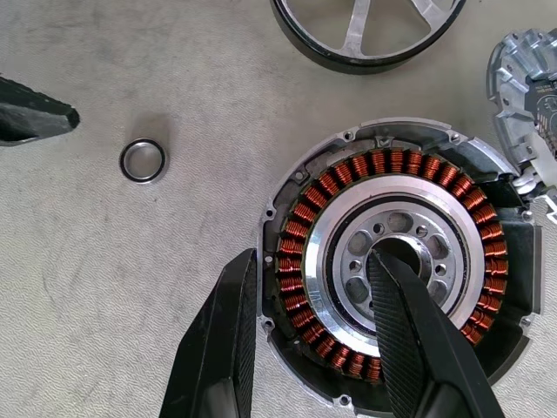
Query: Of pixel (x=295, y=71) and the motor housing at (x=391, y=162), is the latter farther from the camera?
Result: No.
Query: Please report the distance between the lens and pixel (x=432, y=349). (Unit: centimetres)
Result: I'd say 6.1 cm.
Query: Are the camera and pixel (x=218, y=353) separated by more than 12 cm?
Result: No.
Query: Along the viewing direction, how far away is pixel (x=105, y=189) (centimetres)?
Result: I'd say 14.8 cm.
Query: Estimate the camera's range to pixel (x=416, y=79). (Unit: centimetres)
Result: Roughly 15.2 cm from the viewpoint.
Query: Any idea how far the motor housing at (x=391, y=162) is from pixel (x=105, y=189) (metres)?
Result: Just about 0.117 m.
